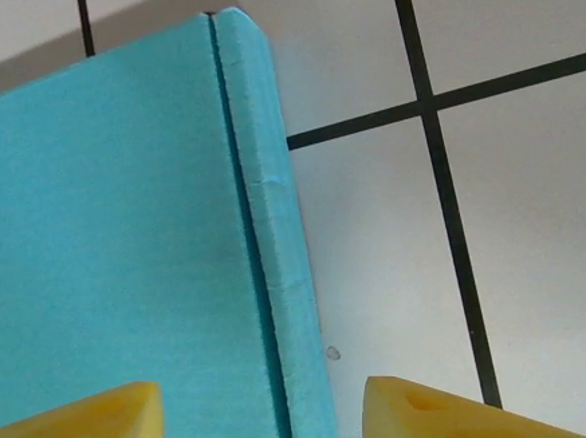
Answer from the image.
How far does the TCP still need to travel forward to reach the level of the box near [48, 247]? 6.0cm.
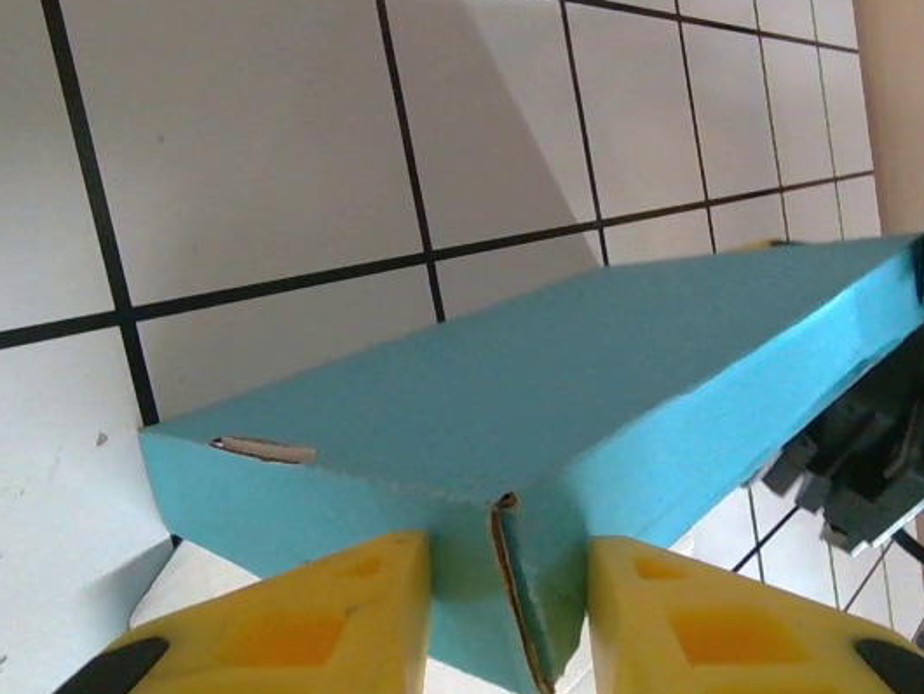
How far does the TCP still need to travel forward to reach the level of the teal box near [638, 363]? 5.2cm.
